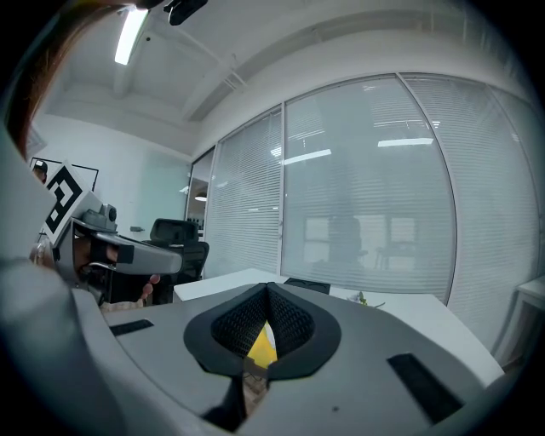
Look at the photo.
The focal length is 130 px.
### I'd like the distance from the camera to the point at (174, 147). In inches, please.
approximately 70.1 inches

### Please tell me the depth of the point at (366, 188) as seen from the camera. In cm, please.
approximately 60.2 centimetres

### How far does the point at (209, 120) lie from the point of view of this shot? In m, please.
approximately 1.880 metres

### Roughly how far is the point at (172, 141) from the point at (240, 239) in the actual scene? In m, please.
approximately 2.248 metres

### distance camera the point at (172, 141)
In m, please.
approximately 1.745 metres

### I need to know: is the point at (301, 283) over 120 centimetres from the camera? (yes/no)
no

